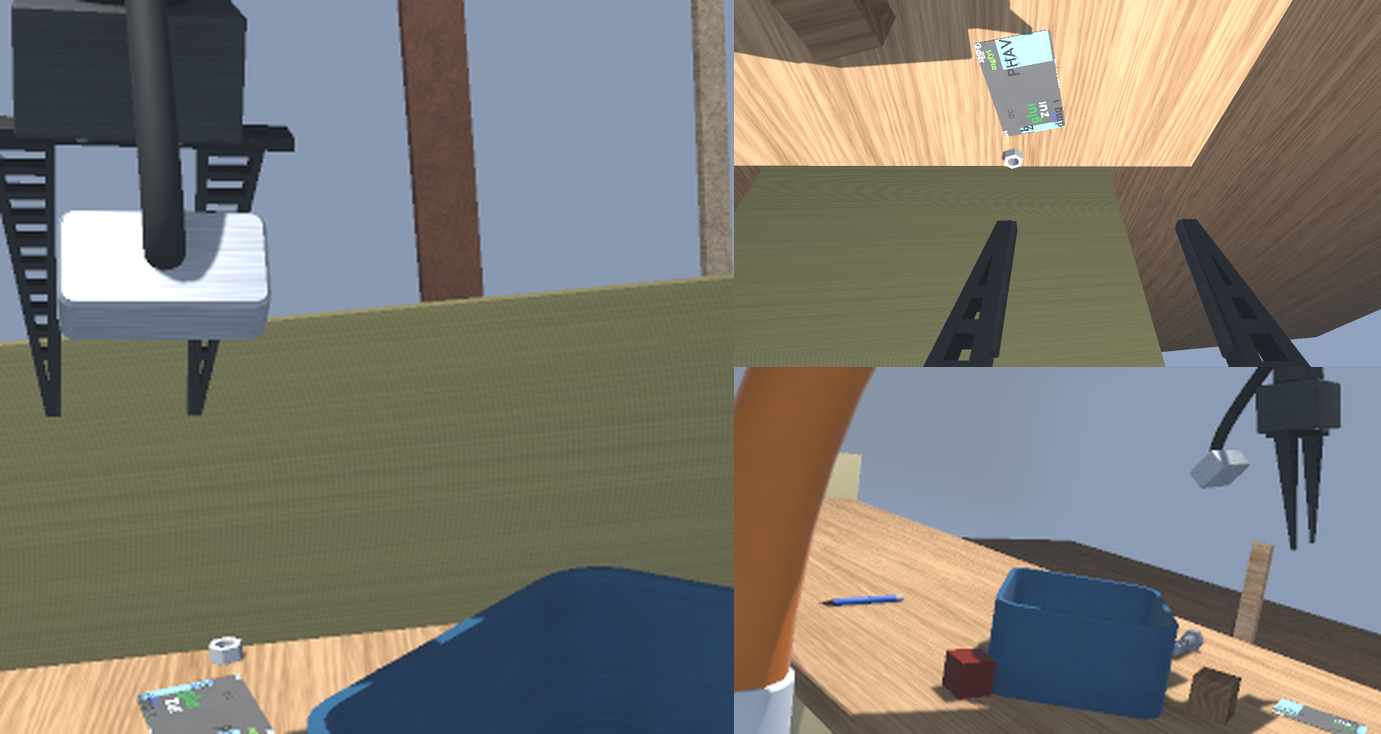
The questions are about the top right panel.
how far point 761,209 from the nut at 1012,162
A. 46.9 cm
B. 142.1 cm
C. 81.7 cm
A. 46.9 cm

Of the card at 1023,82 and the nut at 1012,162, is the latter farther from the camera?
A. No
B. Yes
B. Yes

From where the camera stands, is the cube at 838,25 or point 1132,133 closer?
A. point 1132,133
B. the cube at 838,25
B. the cube at 838,25

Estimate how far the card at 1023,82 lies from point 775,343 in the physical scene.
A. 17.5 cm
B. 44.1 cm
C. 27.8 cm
B. 44.1 cm

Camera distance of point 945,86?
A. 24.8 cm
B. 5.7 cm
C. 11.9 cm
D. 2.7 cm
A. 24.8 cm

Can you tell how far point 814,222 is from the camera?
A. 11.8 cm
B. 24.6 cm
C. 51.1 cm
C. 51.1 cm

